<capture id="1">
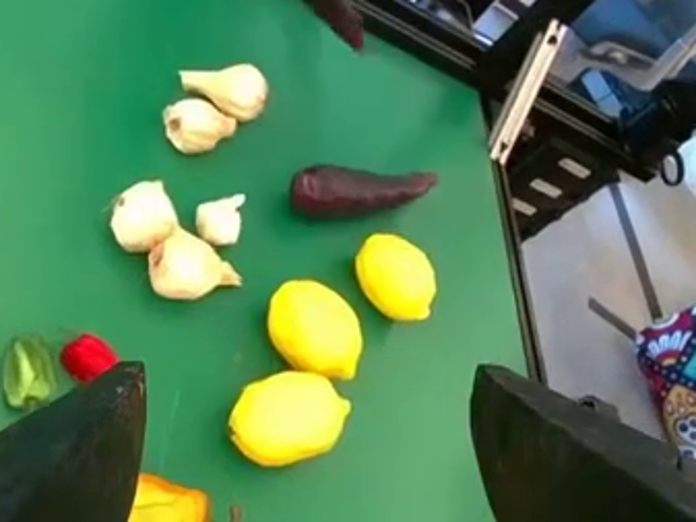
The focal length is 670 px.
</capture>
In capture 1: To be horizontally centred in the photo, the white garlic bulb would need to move right.
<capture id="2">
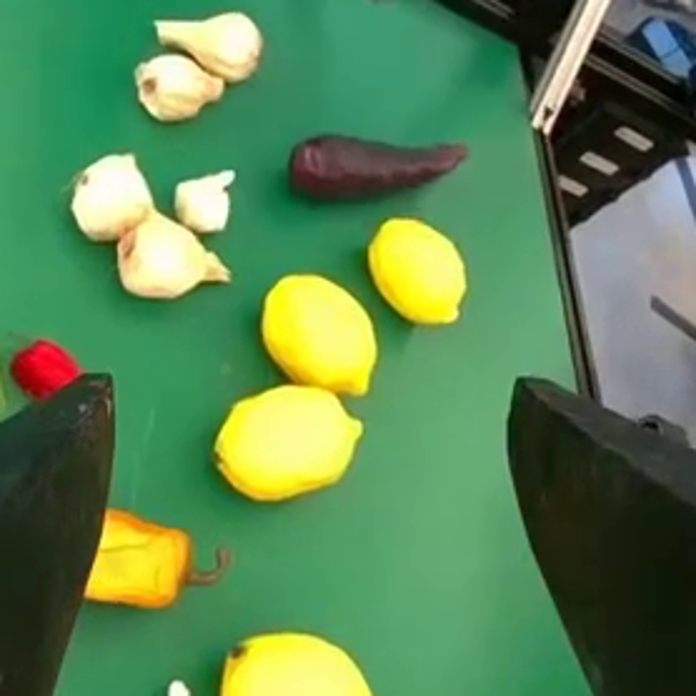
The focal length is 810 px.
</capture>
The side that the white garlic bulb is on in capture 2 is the left.
